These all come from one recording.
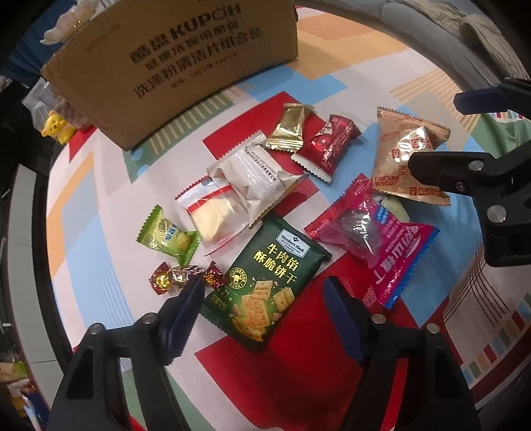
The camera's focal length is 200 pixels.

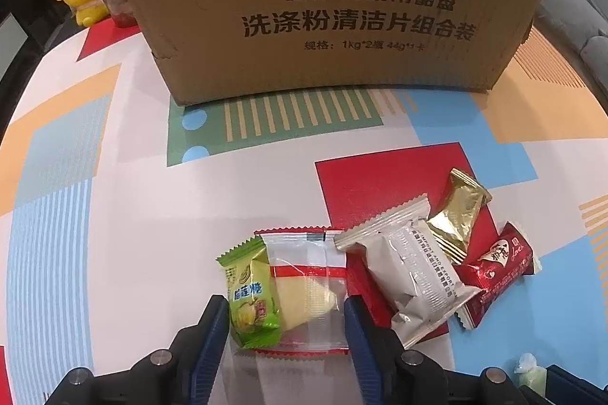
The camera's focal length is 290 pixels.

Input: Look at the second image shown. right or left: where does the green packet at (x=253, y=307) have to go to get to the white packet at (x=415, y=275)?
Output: right
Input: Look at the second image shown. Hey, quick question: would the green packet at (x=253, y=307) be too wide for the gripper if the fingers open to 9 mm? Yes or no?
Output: yes
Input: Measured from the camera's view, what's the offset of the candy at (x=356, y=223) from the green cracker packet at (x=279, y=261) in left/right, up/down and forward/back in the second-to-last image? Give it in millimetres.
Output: right: 43 mm / up: 23 mm / back: 16 mm
